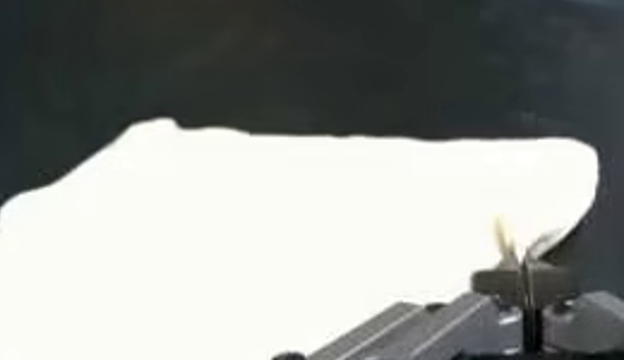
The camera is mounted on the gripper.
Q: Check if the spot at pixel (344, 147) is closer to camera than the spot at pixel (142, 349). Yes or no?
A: no
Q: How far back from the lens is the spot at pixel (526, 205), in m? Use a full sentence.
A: Seen from the camera, the spot at pixel (526, 205) lies at a depth of 0.25 m.
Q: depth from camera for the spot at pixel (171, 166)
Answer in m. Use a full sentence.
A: From the lens, the spot at pixel (171, 166) is about 0.27 m away.
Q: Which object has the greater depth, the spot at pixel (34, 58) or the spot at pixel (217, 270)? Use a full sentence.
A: Of the pair the spot at pixel (34, 58) and the spot at pixel (217, 270), the one farther out is the spot at pixel (34, 58).
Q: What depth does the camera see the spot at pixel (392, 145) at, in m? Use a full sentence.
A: Looking through the camera, the spot at pixel (392, 145) is about 0.27 m away.
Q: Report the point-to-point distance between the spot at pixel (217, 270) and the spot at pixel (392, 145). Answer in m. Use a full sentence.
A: The direct distance between the spot at pixel (217, 270) and the spot at pixel (392, 145) works out to 0.07 m.
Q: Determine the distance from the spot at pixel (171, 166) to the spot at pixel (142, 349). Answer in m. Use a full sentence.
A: The distance of the spot at pixel (171, 166) from the spot at pixel (142, 349) is about 0.07 m.
